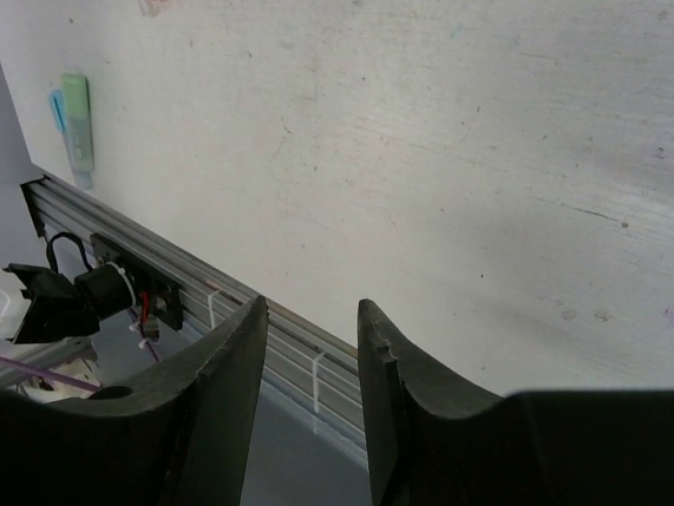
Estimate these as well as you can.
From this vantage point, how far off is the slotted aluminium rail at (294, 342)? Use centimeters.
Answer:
Approximately 41.8 centimeters
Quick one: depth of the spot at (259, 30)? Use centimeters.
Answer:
Approximately 30.1 centimeters
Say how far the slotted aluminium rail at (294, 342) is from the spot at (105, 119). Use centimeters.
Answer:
Approximately 31.4 centimeters
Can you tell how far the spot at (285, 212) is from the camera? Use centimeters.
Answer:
Approximately 35.4 centimeters
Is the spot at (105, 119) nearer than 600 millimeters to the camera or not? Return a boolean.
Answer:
True
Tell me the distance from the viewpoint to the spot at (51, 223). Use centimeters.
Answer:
Approximately 75.6 centimeters
